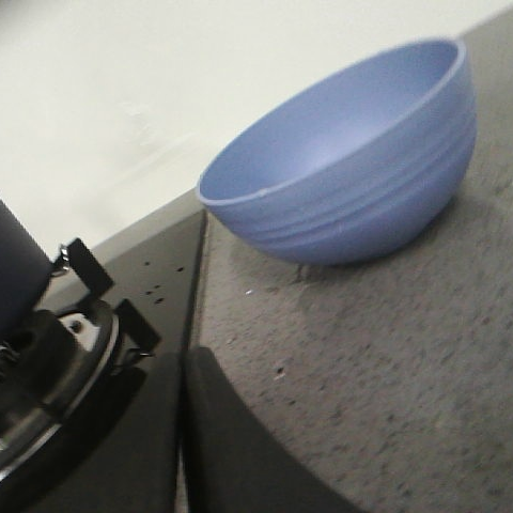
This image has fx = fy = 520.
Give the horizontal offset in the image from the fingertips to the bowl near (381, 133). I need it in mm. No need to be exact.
From here, 76 millimeters right.
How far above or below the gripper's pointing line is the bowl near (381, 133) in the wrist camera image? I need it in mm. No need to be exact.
Jog 40 millimeters up.
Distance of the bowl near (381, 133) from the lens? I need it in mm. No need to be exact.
It's 204 millimeters away.
